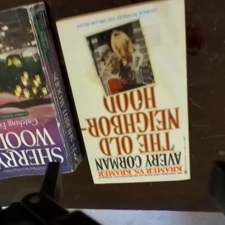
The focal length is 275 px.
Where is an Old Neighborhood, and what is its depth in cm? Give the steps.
Position in the image: (126, 93)
Endpoints: (72, 94), (186, 90)
Size in pixels = √((186 − 72)² + (94 − 90)²) = 114 px
Physical size ≈ 10.8 cm
Distance from the camera = focal length × physical size / size in pixels = 275 × 10.8 / 114 = 26.1 cm
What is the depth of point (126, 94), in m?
0.27
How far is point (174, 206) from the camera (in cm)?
34.9
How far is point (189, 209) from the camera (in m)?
0.35
